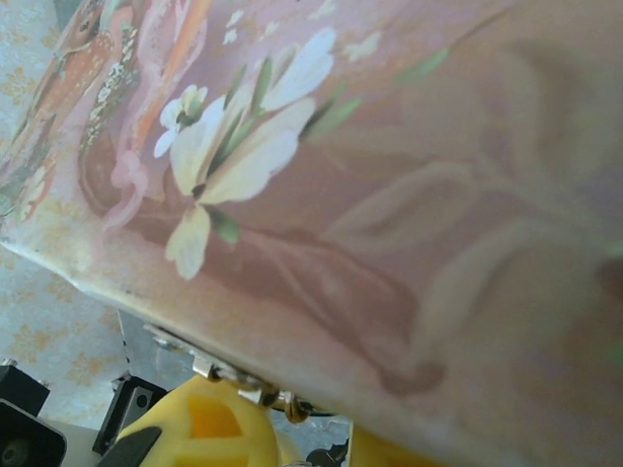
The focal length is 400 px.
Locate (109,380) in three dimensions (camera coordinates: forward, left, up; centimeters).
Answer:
(66.7, 34.0, -24.7)

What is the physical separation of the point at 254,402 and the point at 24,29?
27.41 inches

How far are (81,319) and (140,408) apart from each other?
1.709ft

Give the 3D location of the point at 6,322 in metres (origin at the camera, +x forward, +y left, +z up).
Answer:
(0.562, 0.432, -0.126)

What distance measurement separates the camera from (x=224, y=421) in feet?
0.22

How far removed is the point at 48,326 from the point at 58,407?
0.13m

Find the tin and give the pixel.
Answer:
(394, 195)

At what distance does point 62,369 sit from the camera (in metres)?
0.61

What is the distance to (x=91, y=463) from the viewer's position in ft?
0.57

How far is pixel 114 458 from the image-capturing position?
0.188 ft

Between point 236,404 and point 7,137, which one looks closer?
point 236,404

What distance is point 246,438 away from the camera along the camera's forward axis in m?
0.06

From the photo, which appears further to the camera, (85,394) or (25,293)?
(85,394)

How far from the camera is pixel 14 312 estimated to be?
0.57 m

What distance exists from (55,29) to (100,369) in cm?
52.9

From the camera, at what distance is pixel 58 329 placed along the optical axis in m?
0.61

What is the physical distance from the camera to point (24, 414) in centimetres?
14.1

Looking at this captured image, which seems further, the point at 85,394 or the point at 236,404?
the point at 85,394
